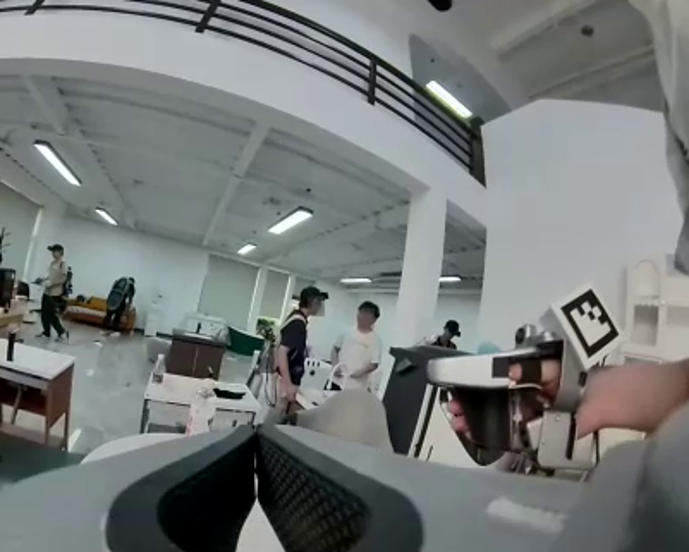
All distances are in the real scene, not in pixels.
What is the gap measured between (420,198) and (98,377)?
4.280m

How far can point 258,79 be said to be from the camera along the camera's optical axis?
150.8 cm

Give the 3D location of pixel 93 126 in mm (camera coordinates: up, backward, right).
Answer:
(1743, -1737, -2493)

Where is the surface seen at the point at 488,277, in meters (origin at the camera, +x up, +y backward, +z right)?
(0.000, -2.789, 1.540)

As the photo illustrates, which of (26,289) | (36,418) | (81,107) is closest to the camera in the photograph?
(36,418)

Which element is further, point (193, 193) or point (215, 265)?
point (215, 265)

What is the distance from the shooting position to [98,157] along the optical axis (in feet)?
7.548

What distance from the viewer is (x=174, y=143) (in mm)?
2247

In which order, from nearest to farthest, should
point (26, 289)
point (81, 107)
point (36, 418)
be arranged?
1. point (36, 418)
2. point (81, 107)
3. point (26, 289)

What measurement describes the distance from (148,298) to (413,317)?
15.548 ft

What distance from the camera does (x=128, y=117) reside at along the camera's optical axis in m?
1.749

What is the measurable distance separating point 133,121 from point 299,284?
12.736ft

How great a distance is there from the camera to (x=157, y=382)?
1113 millimetres

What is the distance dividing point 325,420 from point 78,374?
3.303 m

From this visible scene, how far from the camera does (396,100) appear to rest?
251.3 centimetres

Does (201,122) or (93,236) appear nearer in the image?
(201,122)

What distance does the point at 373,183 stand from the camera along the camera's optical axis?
2.930m

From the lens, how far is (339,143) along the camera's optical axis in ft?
6.231

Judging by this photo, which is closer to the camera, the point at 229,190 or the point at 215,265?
the point at 229,190

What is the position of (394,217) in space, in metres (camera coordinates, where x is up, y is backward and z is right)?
(0.753, -3.478, 0.657)

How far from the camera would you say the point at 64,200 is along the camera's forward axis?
3147 mm

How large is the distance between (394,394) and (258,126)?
214.0 centimetres

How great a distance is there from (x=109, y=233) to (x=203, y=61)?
4.456 meters
